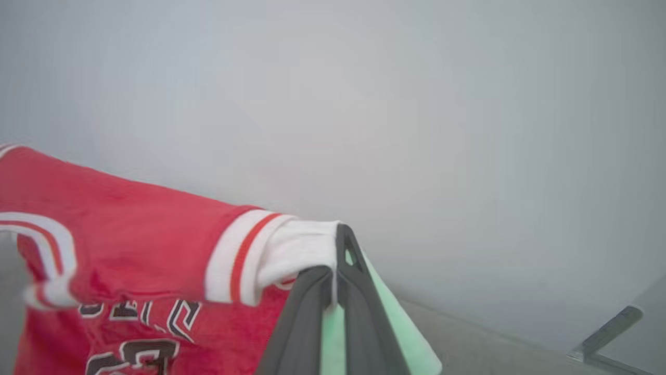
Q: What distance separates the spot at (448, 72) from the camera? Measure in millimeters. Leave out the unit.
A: 247
